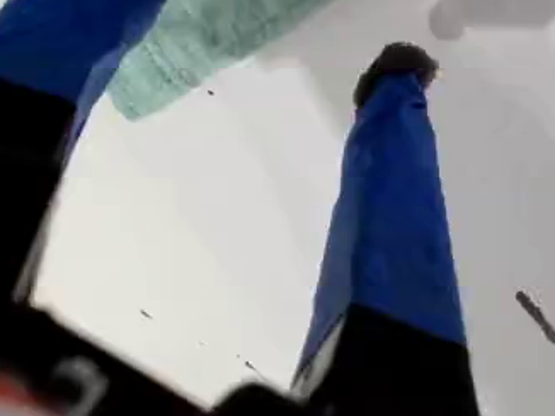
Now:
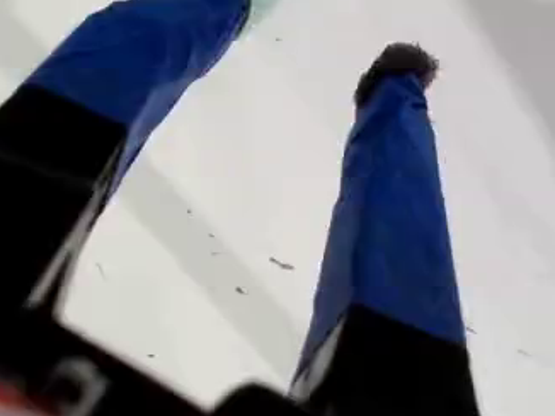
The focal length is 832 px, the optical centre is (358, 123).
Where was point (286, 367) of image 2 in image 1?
hidden
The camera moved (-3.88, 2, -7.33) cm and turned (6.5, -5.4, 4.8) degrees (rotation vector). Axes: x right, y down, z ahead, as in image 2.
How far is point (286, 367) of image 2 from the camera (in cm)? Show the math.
Match in image 1: hidden, so can't triangulate
Estimated depth ≈ 34.7 cm
